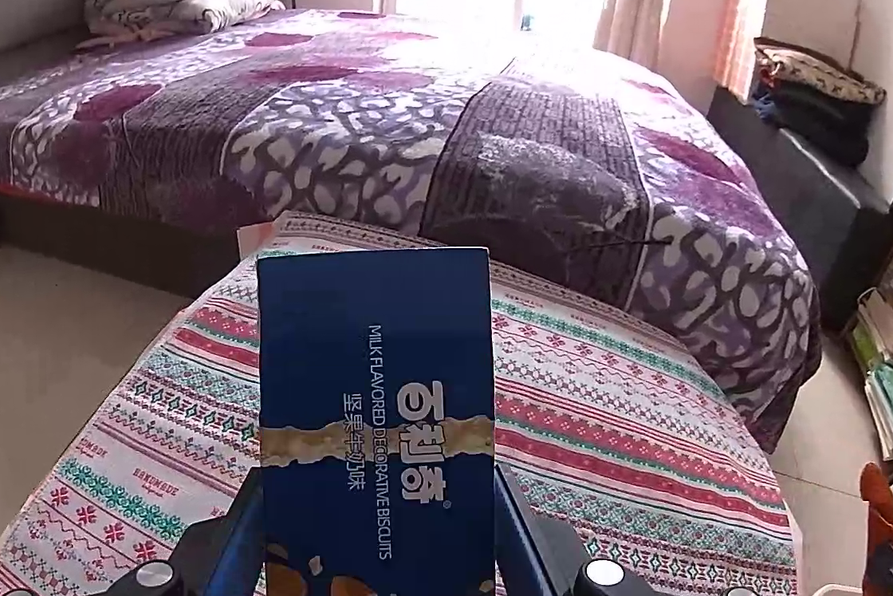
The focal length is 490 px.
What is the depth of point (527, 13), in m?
1.946
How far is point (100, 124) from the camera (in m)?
0.652
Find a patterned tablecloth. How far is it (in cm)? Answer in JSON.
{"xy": [614, 405], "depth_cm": 38.2}
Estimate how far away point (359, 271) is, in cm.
10.2
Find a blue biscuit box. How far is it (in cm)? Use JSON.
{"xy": [376, 405], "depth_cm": 10.0}
